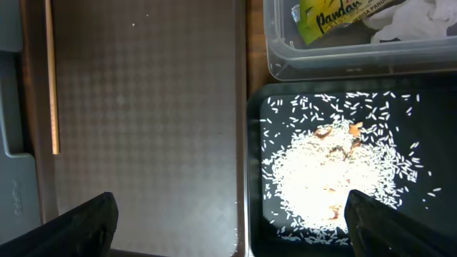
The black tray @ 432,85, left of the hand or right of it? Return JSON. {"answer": "right"}
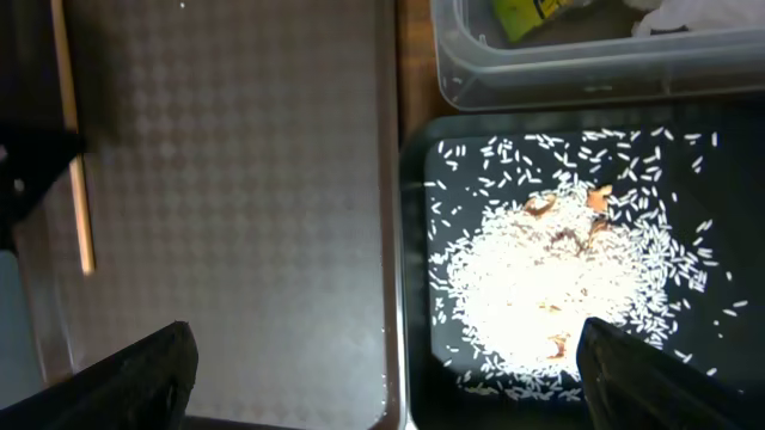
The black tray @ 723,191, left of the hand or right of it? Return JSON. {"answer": "right"}
